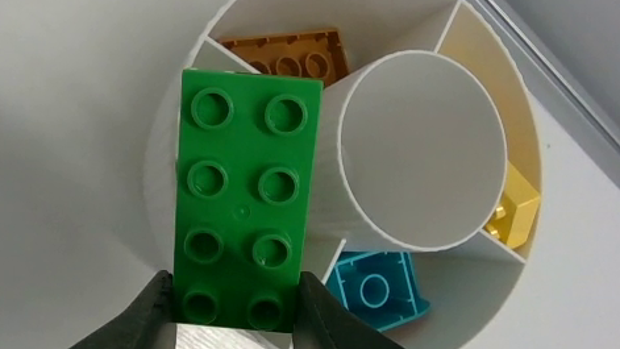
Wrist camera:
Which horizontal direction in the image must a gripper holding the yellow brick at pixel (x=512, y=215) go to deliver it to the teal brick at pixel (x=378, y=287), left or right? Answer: Left
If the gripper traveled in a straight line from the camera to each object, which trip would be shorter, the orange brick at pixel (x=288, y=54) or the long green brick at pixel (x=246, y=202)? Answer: The long green brick
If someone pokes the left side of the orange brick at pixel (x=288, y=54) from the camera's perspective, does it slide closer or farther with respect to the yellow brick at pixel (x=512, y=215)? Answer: Closer
